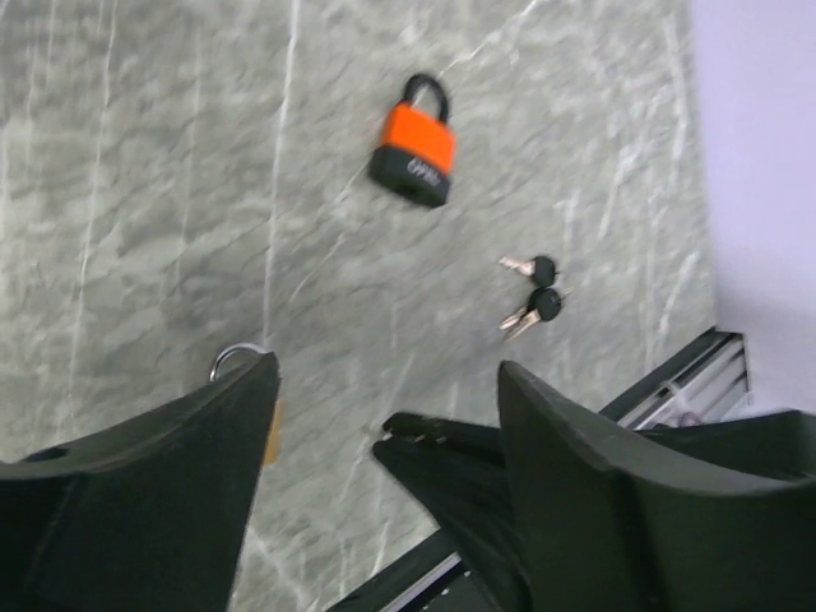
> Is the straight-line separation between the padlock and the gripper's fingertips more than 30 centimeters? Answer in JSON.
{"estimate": false}
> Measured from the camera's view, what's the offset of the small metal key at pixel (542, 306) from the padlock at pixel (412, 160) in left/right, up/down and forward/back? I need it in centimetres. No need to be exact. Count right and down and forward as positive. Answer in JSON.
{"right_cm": 9, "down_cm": 8, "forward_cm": 9}
